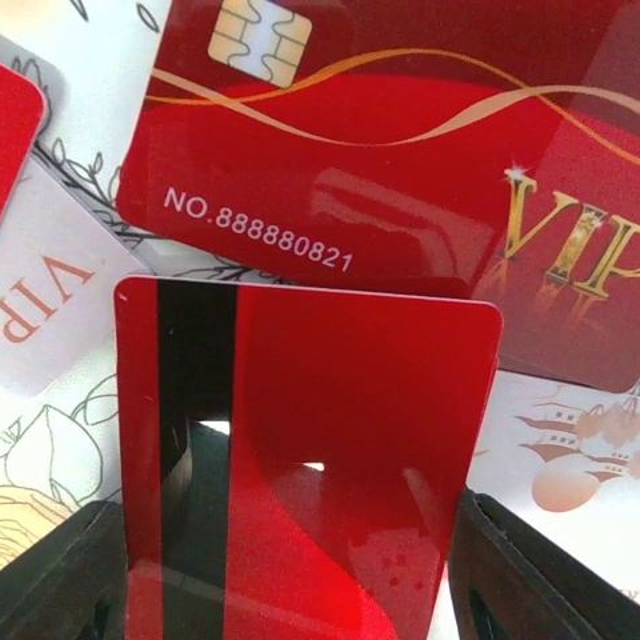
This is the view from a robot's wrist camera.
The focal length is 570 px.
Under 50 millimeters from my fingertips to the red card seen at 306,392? Yes
